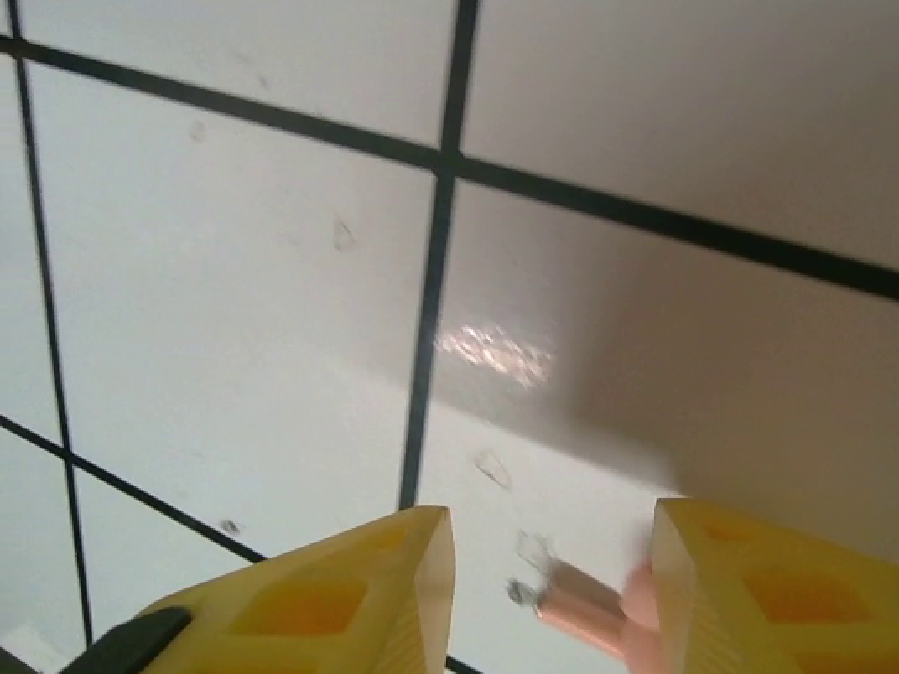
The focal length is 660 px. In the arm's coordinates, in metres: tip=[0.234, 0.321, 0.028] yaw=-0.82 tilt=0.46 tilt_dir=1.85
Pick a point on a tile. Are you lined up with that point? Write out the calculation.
Tile: at (829, 67)
Spot straight below the gripper: (591, 480)
Error right in the picture ≈ 0.030 m
Error up in the picture ≈ 0.062 m
Picture right, in the arm's axes = (cos(yaw), sin(yaw)) = (cos(-0.82), sin(-0.82)) = (0.682, -0.731)
Picture up, in the arm's axes = (-sin(yaw), cos(yaw)) = (0.731, 0.682)
Move = error right × picture right + error up × picture up = 0.030 × (0.682, -0.731) + 0.062 × (0.731, 0.682) = (0.066, 0.020) m
Goal = tip + move = (0.234, 0.321) + (0.066, 0.020) = (0.300, 0.341) m
Distance to move = √(0.066² + 0.020²) = 0.069 m
Lined up (within 0.02 m)? 0.069 ≥ 0.02, so no
